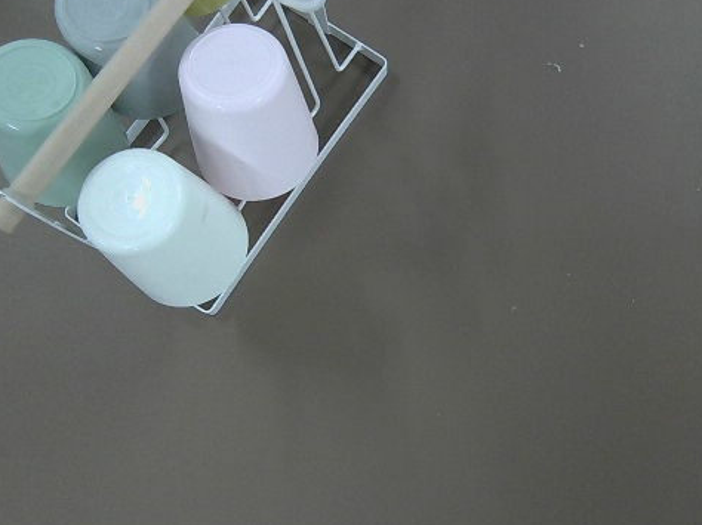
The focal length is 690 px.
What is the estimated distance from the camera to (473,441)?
46.7 centimetres

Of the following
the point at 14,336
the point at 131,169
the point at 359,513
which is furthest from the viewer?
the point at 14,336

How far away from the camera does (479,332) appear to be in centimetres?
48.0

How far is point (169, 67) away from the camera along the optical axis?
41.1cm

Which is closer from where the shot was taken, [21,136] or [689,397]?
[21,136]

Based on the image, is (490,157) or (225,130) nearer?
(225,130)

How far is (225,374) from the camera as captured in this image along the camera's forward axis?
1.591 ft

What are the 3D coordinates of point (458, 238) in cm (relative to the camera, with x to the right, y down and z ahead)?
(7.7, -1.7, 49.2)

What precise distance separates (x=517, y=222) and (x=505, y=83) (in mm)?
107

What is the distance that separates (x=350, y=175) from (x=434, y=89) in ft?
0.301

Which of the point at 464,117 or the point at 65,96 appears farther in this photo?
the point at 464,117

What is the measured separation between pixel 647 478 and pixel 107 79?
413 mm

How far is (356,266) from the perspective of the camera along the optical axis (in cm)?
49.3

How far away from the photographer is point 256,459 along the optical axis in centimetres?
47.4

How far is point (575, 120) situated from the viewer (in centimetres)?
50.3

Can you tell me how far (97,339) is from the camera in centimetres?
49.4

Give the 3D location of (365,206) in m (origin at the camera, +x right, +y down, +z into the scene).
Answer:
(0.010, -0.041, 0.501)

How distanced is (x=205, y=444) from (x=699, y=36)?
47.0cm

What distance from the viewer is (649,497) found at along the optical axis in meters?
0.455

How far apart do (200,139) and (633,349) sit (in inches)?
12.57

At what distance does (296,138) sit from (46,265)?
0.750 feet

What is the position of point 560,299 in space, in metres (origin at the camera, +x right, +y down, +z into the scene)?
(0.148, 0.026, 0.481)

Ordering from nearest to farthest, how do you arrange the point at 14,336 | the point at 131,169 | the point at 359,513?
the point at 131,169, the point at 359,513, the point at 14,336
